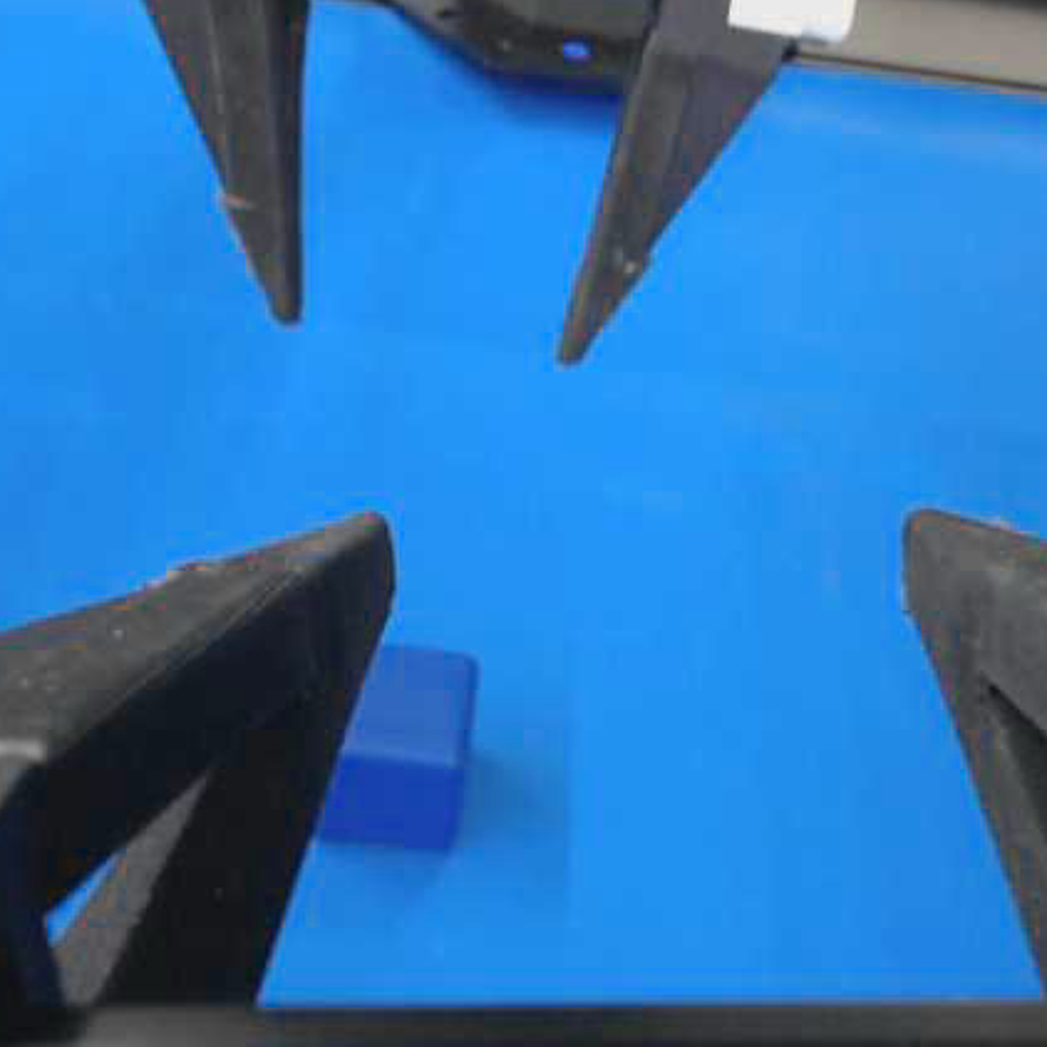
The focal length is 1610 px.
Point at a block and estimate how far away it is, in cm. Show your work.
Location: (398, 785)
Endpoints: (386, 845), (414, 649)
Size in the image = sqrt((414 - 386)**2 + (845 - 649)**2) = 198 px
True size ~ 5.4 cm
Distance from the camera = focal length * true size / size in the image = 1610 * 5.4 / 198 = 43.9 cm
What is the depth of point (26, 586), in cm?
47.4
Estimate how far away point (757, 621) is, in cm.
51.6
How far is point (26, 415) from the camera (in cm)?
52.5
